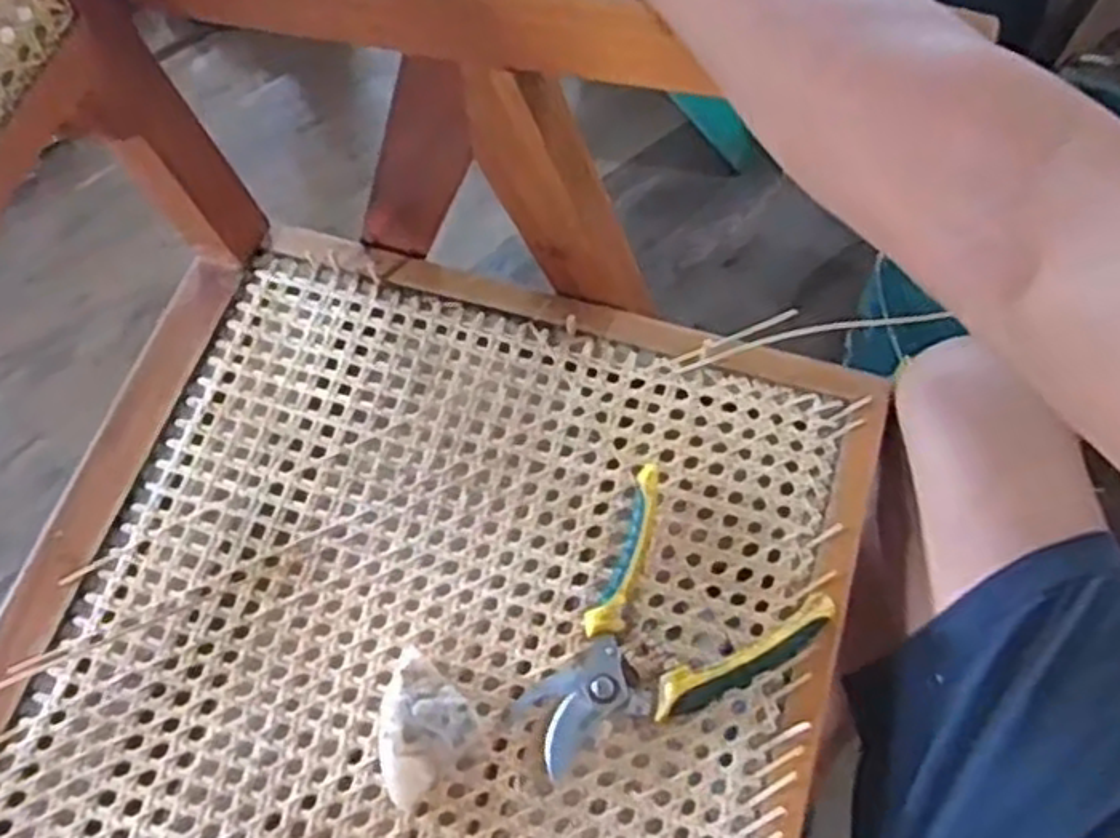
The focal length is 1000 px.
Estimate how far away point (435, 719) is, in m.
0.551
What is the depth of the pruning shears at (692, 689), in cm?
58.3
